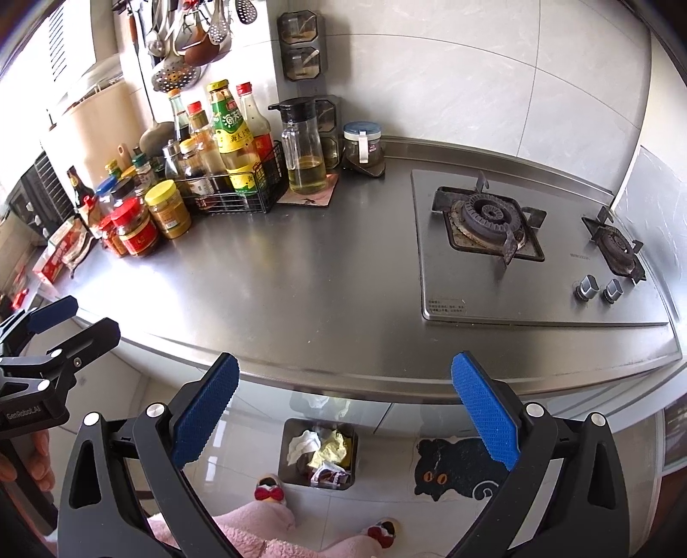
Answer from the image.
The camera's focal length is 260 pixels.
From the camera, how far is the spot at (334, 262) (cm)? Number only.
40.3
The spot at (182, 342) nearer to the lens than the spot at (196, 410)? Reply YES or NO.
NO
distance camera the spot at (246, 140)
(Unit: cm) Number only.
39.2
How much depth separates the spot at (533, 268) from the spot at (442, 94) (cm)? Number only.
12.3
